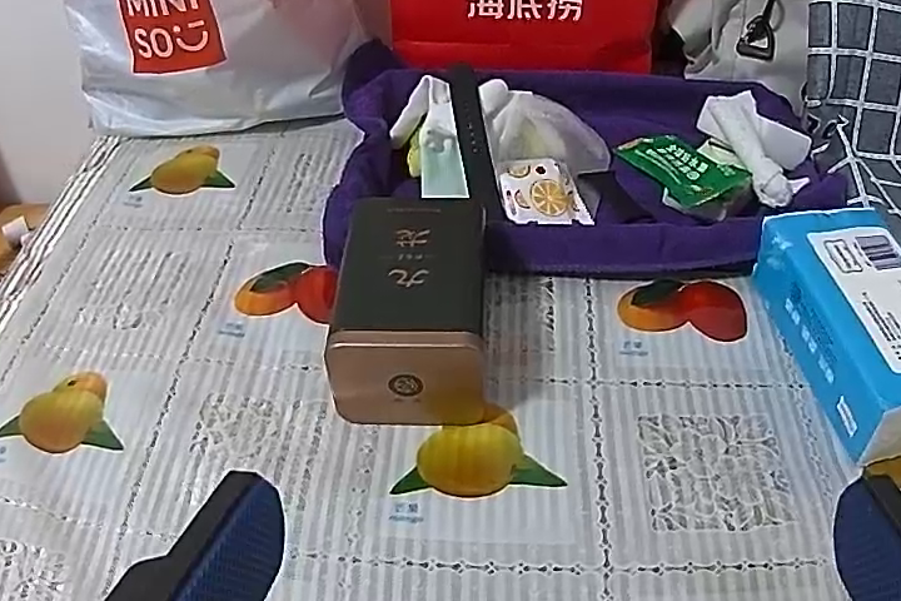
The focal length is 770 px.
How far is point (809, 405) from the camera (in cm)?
43.5
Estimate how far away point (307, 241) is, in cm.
51.0
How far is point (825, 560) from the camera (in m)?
0.354
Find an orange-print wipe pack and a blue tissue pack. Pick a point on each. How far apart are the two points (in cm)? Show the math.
Orange-print wipe pack: pixel (548, 194), depth ≈ 52.1 cm
Blue tissue pack: pixel (874, 332), depth ≈ 39.8 cm
Difference in the image plane ≈ 20.0 cm
Depth difference = 52.1 - 39.8 = 12.3 cm
Distance = sqrt(difference in the image plane^2 + depth difference^2) = sqrt(20.0^2 + 12.3^2) = 23.5 cm
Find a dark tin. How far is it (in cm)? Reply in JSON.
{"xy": [407, 313], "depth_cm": 38.0}
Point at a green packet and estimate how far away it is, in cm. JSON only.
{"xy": [680, 169], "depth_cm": 55.3}
